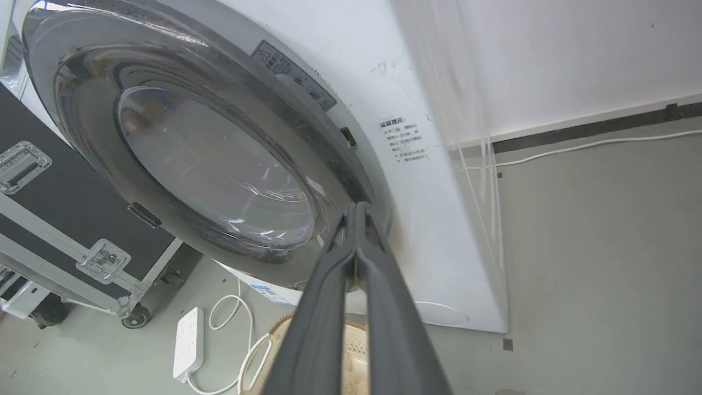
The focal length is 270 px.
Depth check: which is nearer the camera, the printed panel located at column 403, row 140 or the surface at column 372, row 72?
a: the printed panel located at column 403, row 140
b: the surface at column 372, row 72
b
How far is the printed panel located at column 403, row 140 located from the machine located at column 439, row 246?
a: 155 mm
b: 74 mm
a
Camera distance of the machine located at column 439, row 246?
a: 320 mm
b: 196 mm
a
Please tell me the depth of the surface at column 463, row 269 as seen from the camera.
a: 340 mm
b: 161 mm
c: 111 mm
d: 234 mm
a
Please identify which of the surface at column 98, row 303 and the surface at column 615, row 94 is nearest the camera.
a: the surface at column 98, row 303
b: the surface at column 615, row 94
b
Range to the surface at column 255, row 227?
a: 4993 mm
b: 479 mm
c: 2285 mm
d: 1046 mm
b
